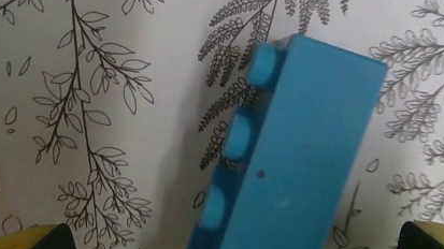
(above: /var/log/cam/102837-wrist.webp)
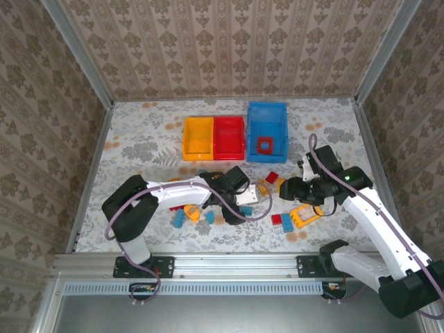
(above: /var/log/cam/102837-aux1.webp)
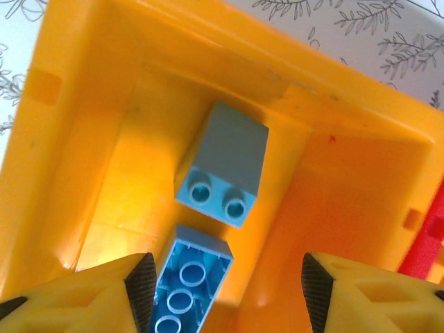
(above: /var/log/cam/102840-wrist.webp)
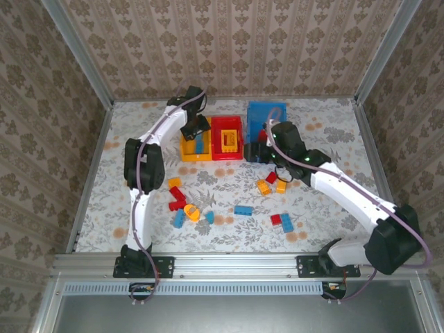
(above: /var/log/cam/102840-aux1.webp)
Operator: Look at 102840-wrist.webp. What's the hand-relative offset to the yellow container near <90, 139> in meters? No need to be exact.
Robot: left 0.05, up 0.04, forward 0.02
